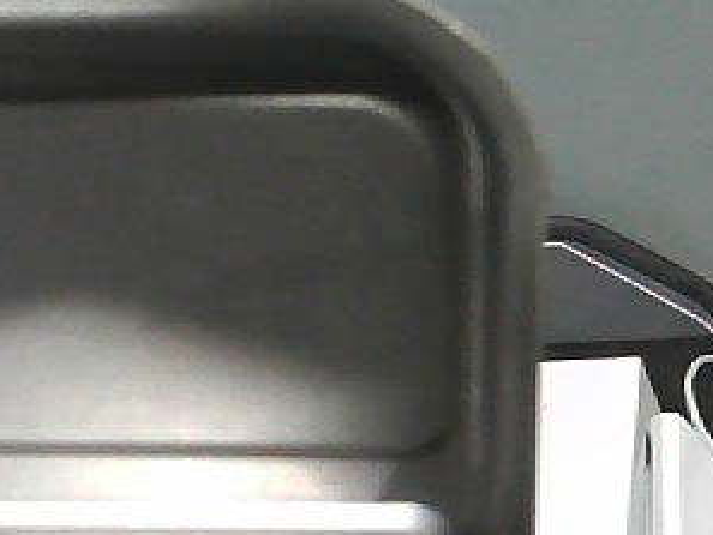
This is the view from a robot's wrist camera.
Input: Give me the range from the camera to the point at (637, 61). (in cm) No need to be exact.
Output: 96 cm.
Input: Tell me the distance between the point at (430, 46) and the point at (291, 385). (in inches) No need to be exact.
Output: 2 in.
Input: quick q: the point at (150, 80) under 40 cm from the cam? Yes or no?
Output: Yes.
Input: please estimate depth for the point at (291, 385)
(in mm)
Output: 156 mm.
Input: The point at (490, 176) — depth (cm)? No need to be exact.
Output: 14 cm.
